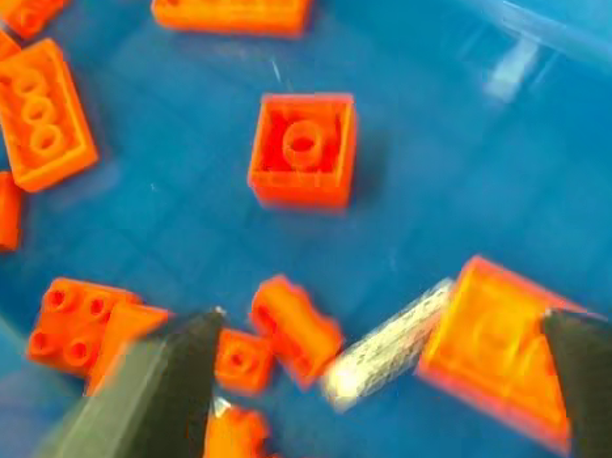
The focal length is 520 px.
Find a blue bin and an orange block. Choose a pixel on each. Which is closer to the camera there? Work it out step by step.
Blue bin: pixel (545, 115), depth ≈ 16.8 cm
Orange block: pixel (50, 147), depth ≈ 19.1 cm
Depths: 16.8 < 19.1
Closer: blue bin
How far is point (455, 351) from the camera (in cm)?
13.7
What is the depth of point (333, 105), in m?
0.164
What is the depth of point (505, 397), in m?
0.131
